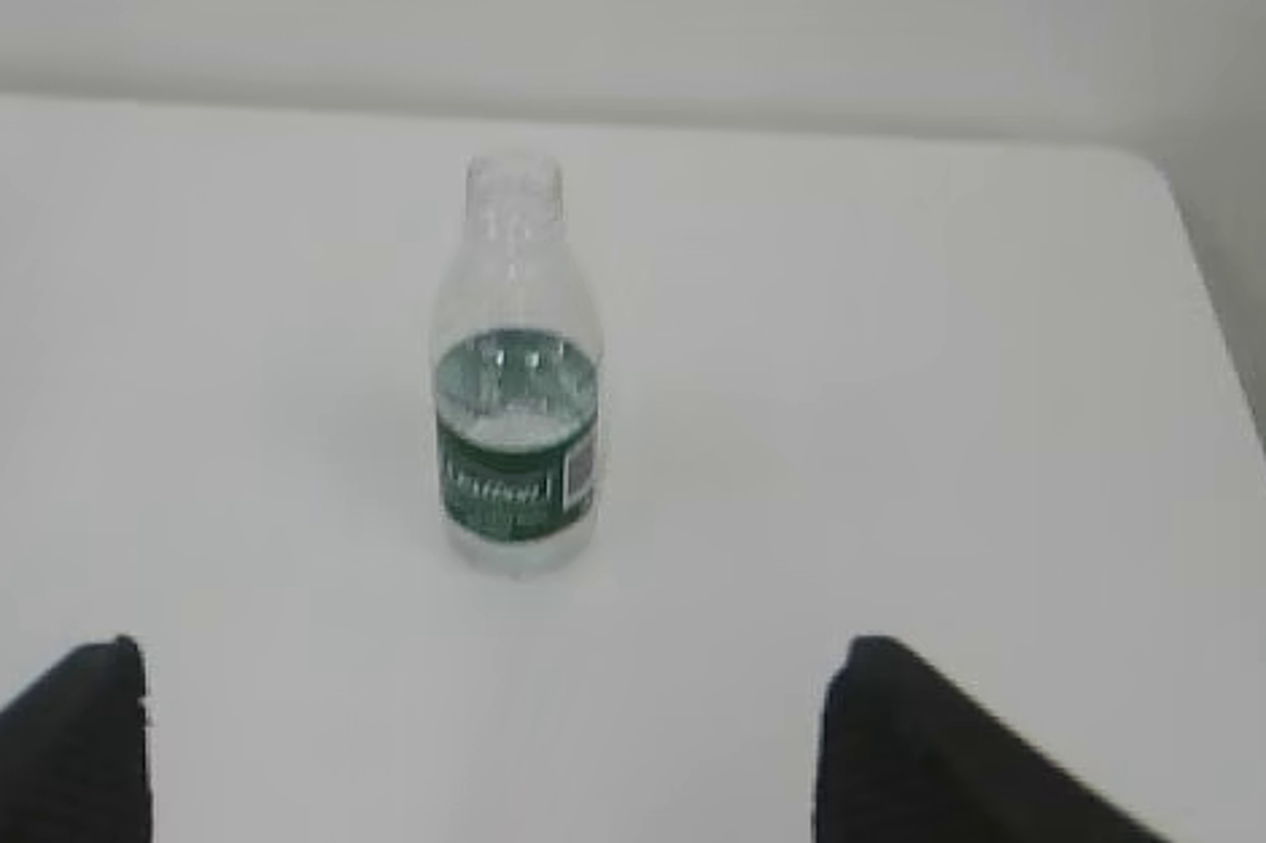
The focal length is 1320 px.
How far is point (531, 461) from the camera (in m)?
0.440
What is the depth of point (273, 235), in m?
0.642
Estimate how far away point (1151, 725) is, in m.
0.445
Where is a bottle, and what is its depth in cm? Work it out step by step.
Pixel: (515, 343)
Edge pixels: (432, 363), (602, 363)
Span in the image = 602 - 432 = 170 px
Real span ~ 5.6 cm
Depth = focal length * real span / span in the image = 1320 * 5.6 / 170 = 43.5 cm
